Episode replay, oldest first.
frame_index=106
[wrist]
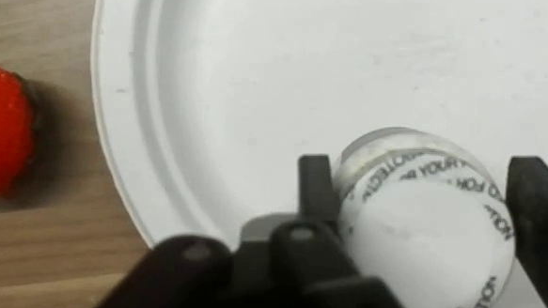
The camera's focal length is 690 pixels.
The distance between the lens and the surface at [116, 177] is 9 in.
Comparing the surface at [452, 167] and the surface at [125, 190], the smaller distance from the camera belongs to the surface at [452, 167].
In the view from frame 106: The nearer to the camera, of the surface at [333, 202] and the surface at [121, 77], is the surface at [333, 202].
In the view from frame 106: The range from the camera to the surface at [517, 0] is 9 in.
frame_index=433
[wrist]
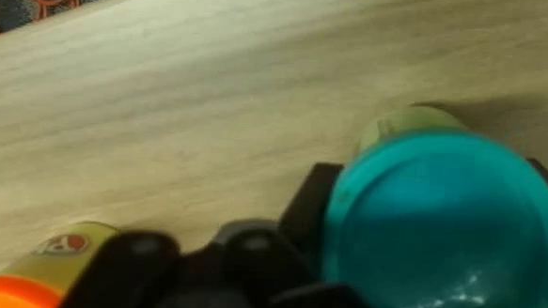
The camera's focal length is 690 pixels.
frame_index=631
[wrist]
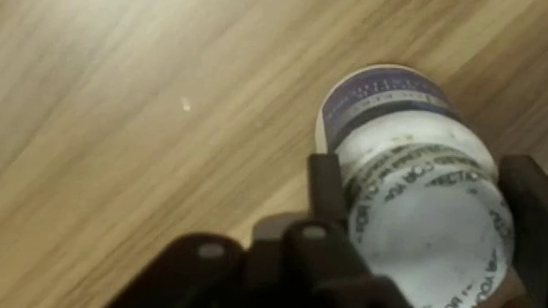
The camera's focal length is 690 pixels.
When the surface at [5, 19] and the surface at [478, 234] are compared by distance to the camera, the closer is the surface at [478, 234].
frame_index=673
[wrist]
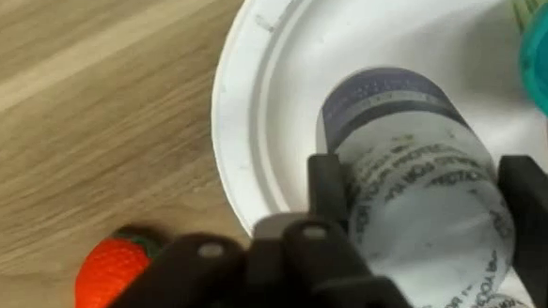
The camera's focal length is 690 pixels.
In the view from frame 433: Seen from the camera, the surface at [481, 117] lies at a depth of 7 in.
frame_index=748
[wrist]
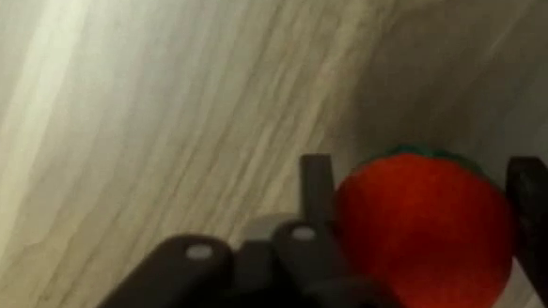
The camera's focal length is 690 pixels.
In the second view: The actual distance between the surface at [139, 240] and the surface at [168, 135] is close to 4 in.
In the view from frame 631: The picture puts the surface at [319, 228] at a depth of 5 in.
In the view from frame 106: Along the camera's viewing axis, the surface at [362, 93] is 9 in out.
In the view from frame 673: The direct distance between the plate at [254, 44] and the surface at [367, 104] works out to 3 in.
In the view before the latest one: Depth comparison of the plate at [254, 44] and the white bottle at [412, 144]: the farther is the plate.
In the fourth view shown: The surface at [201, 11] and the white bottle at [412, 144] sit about 6 in from each other.
